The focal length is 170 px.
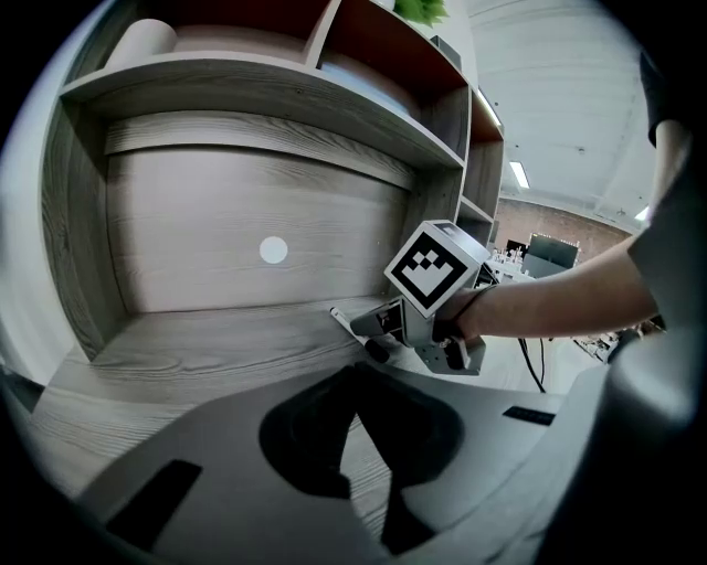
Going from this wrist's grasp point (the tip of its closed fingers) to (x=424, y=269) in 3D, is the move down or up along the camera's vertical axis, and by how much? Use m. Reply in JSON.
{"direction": "up", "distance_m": 0.061}

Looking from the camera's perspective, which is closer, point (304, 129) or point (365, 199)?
point (304, 129)

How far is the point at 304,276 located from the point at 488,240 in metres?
0.532

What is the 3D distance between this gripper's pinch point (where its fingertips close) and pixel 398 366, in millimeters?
144

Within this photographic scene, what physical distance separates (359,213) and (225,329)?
12.78 inches

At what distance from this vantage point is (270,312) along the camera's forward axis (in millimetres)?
286

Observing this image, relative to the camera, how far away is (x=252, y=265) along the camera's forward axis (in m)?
0.271

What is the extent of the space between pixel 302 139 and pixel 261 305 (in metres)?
0.303

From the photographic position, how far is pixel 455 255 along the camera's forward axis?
0.125m

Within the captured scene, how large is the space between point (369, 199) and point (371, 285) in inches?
8.15

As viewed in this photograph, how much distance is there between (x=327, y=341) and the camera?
248 mm

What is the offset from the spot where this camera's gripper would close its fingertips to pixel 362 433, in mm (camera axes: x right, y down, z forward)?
(4, 107, 25)

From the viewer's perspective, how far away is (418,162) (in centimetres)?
29.3

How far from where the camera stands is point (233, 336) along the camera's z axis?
0.698 feet

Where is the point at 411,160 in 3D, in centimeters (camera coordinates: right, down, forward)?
(12.3, -24.2, 29.1)

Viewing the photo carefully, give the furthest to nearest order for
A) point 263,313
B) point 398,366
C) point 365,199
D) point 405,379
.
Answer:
point 365,199 → point 263,313 → point 398,366 → point 405,379

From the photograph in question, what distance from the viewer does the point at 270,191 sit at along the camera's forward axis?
24.1 centimetres

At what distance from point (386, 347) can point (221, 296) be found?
0.990 feet

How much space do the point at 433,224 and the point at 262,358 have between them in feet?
0.827

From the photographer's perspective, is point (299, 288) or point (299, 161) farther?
point (299, 288)

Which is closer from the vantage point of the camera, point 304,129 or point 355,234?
point 304,129

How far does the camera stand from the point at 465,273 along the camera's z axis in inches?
4.68

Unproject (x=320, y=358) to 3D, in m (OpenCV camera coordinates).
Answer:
(-0.042, 0.110, 0.214)

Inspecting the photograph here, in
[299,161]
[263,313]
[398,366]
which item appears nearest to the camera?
[398,366]

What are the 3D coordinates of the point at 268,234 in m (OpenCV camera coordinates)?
(-0.143, -0.076, 0.268)

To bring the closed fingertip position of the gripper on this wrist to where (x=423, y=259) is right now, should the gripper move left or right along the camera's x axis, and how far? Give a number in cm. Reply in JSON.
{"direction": "right", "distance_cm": 5.7}

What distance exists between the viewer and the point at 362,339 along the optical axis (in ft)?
0.820
